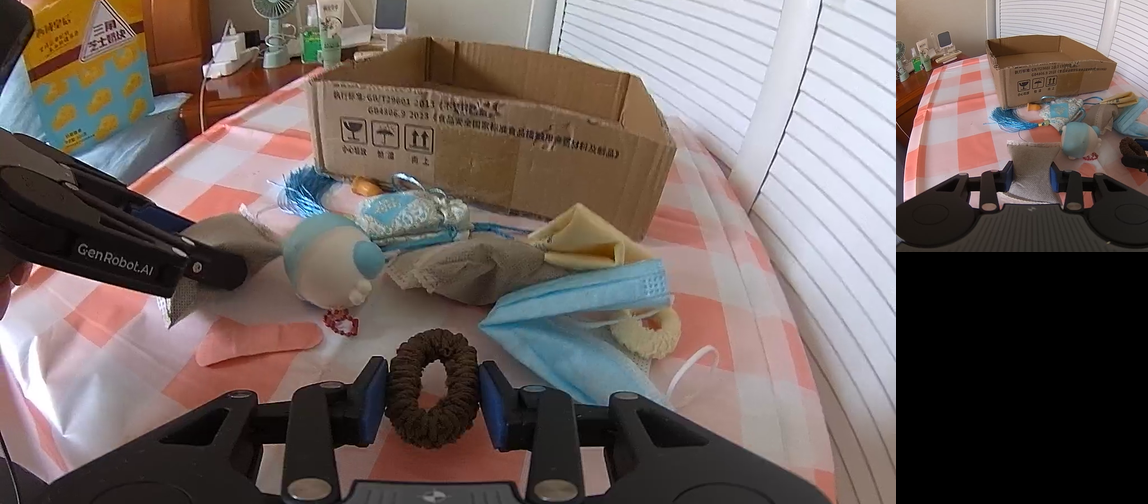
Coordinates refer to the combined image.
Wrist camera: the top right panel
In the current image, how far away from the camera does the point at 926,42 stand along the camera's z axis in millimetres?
451

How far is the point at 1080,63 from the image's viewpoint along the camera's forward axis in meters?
0.218

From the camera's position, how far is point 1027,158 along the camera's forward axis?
0.140 metres

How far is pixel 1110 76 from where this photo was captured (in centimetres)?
26.4

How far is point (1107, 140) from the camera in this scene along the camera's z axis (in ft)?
0.652

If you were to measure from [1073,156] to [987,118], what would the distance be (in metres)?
0.148

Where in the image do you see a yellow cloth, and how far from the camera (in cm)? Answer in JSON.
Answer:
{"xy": [1120, 98], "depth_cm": 20.0}

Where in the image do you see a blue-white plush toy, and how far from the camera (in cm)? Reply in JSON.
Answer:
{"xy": [1077, 139], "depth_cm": 15.7}

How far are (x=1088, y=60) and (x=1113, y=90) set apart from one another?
13.6 cm

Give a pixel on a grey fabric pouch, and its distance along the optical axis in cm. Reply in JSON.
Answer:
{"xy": [1031, 155], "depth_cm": 14.1}

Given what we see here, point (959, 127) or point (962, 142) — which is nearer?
point (962, 142)

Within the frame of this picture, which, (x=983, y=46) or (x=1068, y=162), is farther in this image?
(x=983, y=46)

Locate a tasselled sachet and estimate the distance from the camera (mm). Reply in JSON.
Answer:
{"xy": [1058, 112], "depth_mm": 218}

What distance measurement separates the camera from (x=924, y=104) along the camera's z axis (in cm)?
26.3

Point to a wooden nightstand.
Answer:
(903, 93)

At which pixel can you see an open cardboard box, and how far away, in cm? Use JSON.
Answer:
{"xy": [1052, 77], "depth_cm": 22.5}

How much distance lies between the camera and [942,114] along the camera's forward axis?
0.242 meters

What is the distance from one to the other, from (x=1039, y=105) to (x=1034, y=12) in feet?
2.129

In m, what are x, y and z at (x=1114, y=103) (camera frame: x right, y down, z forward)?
(0.161, -0.040, 0.212)

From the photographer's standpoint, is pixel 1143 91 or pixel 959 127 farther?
pixel 1143 91

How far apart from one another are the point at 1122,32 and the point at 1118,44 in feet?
0.165

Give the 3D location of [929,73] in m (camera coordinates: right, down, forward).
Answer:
(-0.413, -0.232, 0.512)

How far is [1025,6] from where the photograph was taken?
0.585 meters
